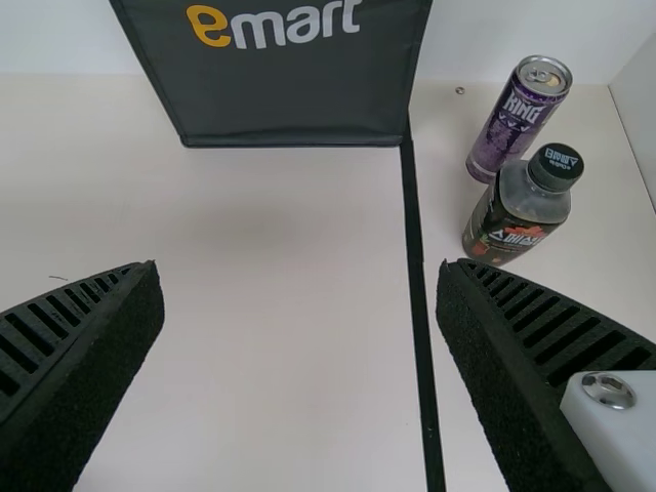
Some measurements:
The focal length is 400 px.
**Where along the depth axis is the spot at 381,187, counting from the camera, in cm?**
Roughly 51.2 cm.

**Distance from the spot at 255,255 to the spot at 328,238, in cm?**
Roughly 8.8 cm.

**So which is further, the spot at 580,85 or the spot at 281,241?**
The spot at 580,85.

